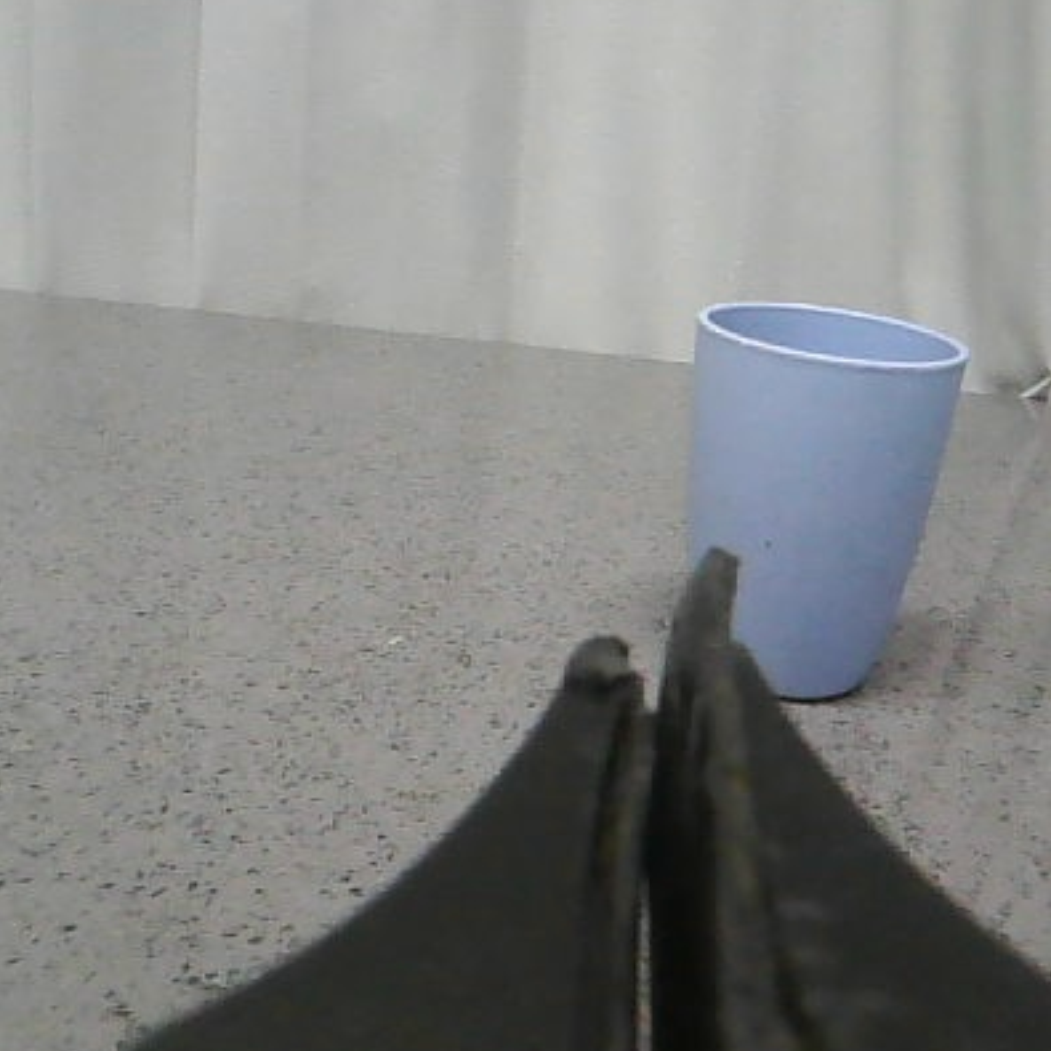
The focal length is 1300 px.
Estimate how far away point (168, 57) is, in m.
0.72
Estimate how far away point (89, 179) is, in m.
0.74
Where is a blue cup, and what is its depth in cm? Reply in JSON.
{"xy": [823, 498], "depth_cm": 35.3}
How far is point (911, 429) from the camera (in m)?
0.35
